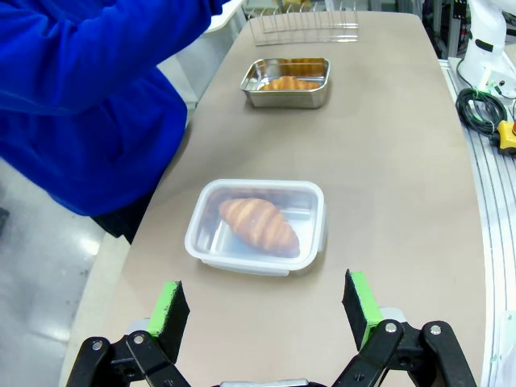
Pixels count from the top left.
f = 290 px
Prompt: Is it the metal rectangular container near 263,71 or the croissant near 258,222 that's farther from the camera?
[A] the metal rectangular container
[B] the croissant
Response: A

